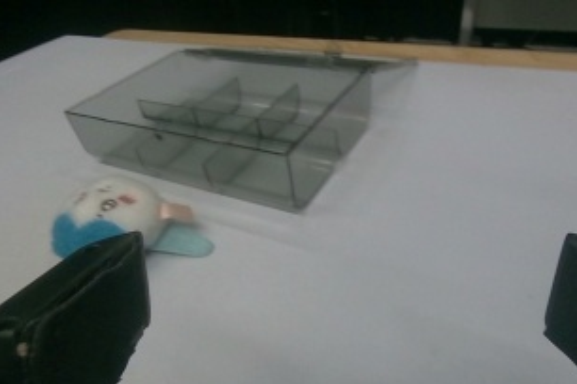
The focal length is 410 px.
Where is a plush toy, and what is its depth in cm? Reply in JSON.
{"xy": [117, 208], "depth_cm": 21.7}
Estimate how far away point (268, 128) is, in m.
0.292
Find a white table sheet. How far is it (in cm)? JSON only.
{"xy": [342, 337], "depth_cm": 18.0}
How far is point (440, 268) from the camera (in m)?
0.204
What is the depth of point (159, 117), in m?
0.331
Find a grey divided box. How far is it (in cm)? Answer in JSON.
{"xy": [234, 123], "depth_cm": 31.9}
